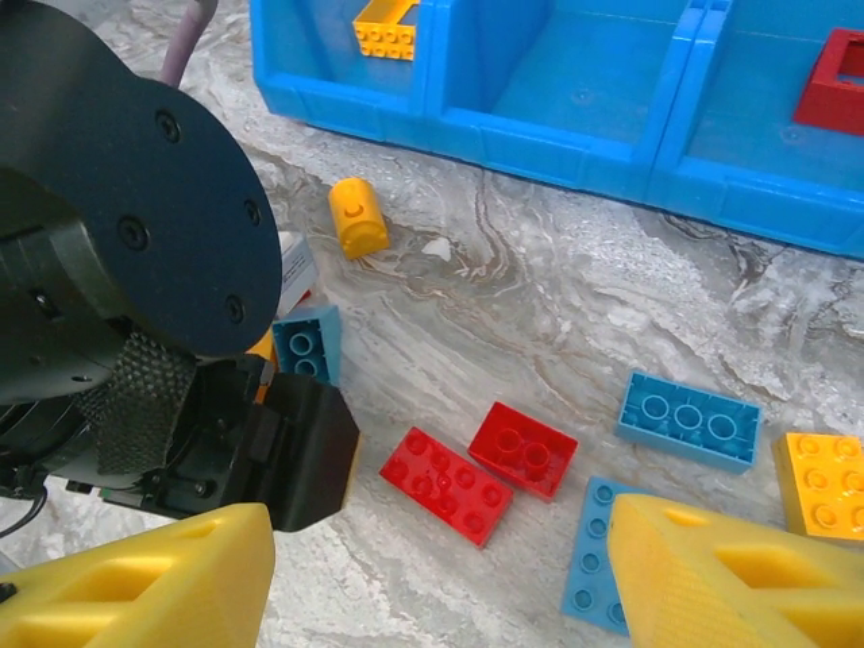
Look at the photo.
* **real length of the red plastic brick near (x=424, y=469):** 64 mm.
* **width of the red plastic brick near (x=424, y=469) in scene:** 31 mm.
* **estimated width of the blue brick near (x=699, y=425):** 35 mm.
